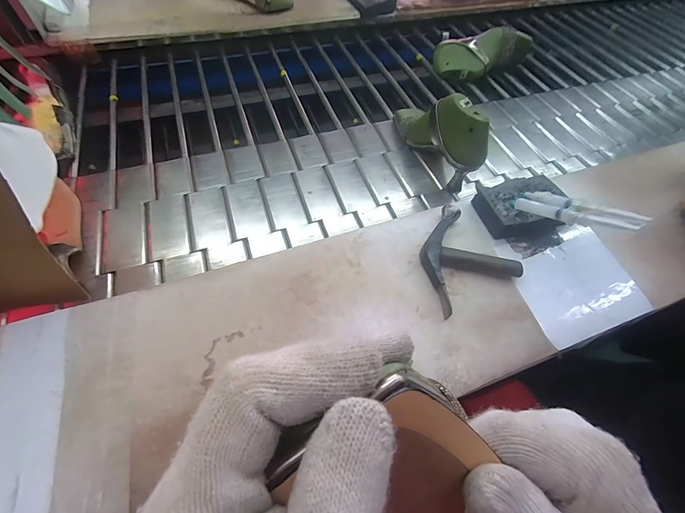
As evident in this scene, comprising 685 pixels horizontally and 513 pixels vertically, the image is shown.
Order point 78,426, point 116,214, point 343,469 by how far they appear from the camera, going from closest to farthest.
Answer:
point 343,469, point 78,426, point 116,214

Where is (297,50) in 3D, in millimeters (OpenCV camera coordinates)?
(-121, -558, 856)

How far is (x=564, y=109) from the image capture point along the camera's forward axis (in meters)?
0.769

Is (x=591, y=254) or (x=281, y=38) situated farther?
(x=281, y=38)

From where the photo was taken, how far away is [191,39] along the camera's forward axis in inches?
32.38

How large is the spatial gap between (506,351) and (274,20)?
952 mm

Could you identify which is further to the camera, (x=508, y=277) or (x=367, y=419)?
(x=508, y=277)

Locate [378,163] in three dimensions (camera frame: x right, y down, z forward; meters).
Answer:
(0.071, -0.184, 0.627)

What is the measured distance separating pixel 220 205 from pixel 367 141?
0.327 metres

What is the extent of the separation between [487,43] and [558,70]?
26.6cm

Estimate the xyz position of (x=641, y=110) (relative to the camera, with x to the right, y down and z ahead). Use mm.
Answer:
(755, -369, 798)

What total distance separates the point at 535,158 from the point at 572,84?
1.271 ft

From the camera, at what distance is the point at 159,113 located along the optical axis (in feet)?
3.111

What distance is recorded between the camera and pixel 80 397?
325 millimetres

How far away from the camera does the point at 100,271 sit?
1.524 feet

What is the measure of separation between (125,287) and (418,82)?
780 mm

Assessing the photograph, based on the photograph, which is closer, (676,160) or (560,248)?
(560,248)

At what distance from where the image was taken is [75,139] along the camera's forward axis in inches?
22.83

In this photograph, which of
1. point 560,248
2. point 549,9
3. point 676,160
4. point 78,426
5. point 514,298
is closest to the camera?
point 78,426

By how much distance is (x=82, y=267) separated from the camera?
460 millimetres

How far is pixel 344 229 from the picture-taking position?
532 mm

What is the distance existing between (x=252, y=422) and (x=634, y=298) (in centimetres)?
53.3

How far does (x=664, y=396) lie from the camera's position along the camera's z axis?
21.45 inches
